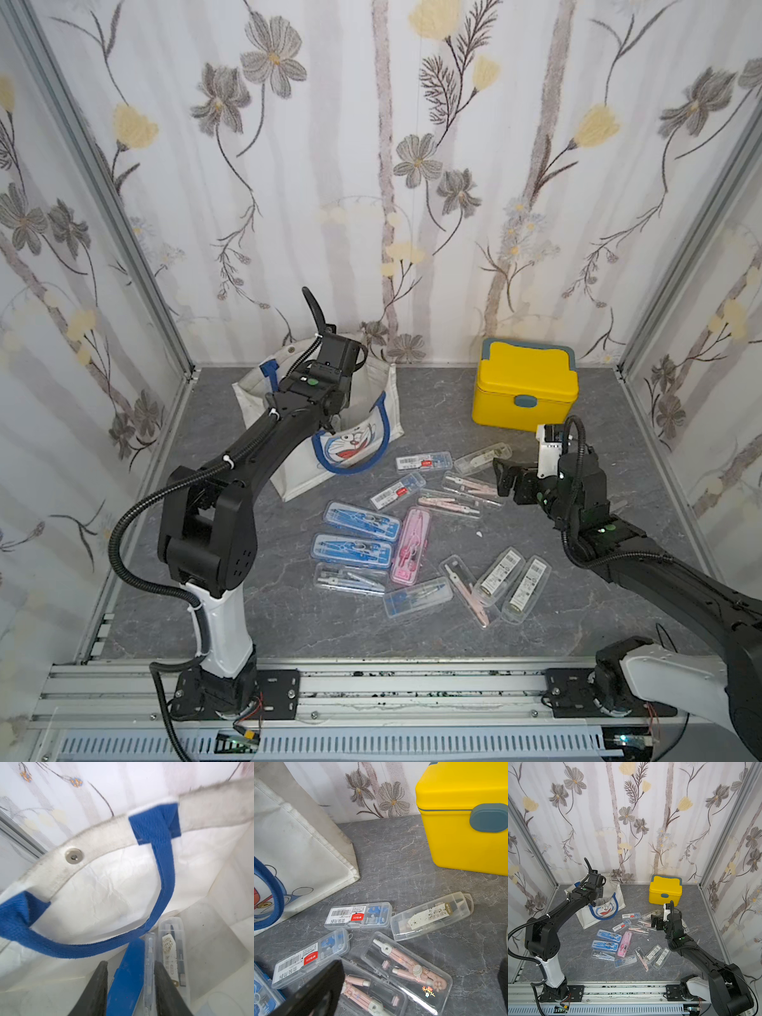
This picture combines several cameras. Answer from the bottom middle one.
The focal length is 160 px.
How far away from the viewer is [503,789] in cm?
13.9

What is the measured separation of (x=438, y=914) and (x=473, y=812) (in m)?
0.144

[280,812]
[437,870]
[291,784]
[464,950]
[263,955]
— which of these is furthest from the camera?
[263,955]

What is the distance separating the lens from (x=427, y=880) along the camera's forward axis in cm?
30.0

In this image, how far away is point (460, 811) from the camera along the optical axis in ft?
0.587

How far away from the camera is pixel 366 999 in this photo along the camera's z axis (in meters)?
0.233

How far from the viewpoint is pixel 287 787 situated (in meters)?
0.306

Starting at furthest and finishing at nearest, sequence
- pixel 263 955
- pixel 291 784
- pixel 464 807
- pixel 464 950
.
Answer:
pixel 263 955
pixel 291 784
pixel 464 950
pixel 464 807

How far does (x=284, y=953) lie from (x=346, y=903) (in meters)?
0.139

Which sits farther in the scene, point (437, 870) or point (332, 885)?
point (332, 885)

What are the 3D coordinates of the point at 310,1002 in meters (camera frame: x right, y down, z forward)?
(-0.030, 0.048, 0.083)

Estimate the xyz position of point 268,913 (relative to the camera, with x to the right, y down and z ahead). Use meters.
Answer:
(-0.194, 0.041, 0.341)

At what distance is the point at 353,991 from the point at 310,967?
92mm

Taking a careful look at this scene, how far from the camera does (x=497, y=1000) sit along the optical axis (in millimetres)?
164

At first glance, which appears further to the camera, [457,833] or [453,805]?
[457,833]

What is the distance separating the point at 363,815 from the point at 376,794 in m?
0.087

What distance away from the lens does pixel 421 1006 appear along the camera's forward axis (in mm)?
200

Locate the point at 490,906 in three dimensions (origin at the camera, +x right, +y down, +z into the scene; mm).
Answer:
(177, 27, 219)

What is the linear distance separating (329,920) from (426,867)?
21.5cm

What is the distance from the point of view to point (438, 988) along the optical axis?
0.630ft

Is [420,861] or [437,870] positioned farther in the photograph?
[420,861]

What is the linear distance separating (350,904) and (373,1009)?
0.606 feet

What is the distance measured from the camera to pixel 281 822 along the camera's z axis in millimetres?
272
